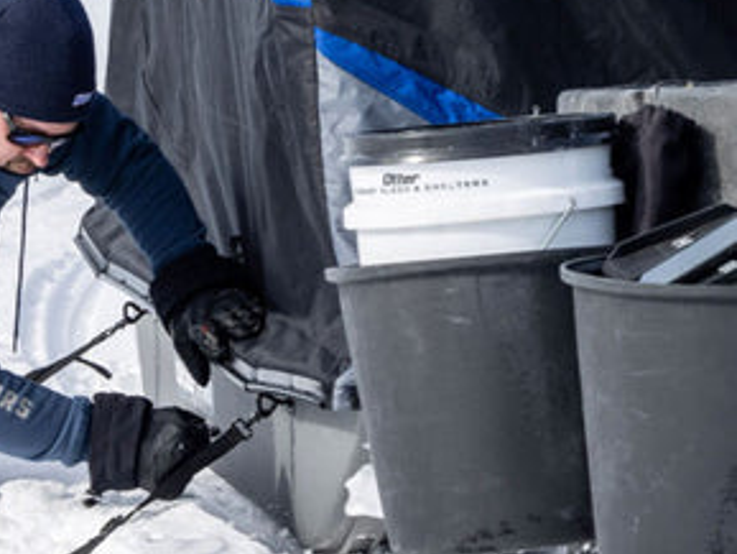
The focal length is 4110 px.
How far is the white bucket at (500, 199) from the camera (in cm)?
543.4
